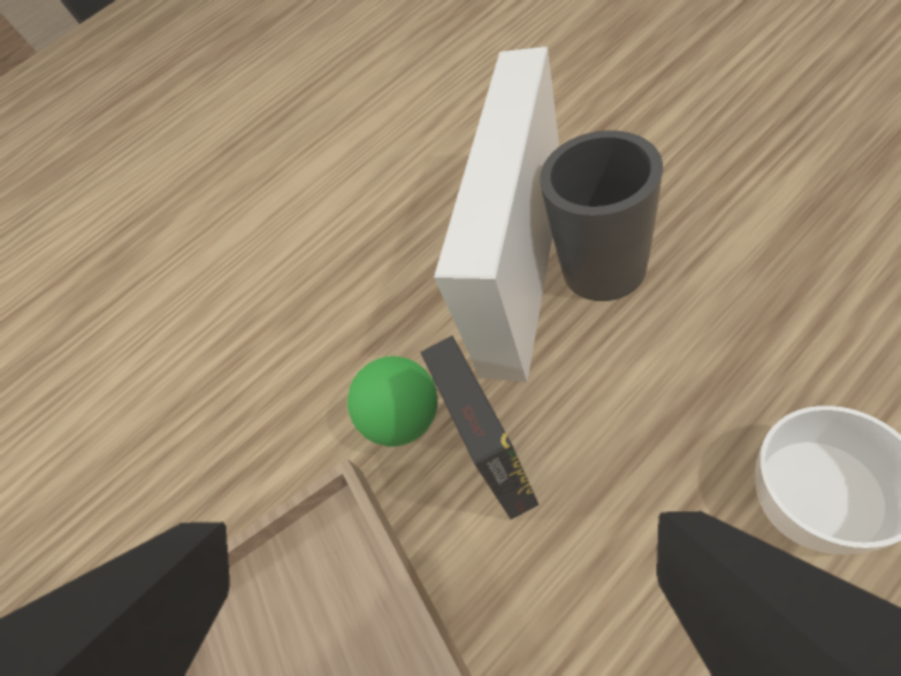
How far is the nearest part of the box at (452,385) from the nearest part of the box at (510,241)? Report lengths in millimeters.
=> 17
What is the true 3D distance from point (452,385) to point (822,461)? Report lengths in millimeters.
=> 141
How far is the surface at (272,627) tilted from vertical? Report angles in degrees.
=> 90
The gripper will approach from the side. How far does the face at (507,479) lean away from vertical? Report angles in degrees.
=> 0
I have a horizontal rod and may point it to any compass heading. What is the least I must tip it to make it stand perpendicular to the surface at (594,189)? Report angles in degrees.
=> 3
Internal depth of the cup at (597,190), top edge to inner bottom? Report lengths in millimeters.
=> 59
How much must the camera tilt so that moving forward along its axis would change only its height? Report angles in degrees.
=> 35
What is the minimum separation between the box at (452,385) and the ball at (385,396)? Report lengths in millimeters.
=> 9
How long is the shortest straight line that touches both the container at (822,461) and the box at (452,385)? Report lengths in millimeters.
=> 77
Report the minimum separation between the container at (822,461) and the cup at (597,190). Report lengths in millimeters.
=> 86
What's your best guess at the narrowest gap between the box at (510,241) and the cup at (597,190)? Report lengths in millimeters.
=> 4
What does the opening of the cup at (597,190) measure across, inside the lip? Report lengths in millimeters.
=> 40
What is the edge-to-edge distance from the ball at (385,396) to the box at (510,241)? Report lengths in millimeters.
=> 19
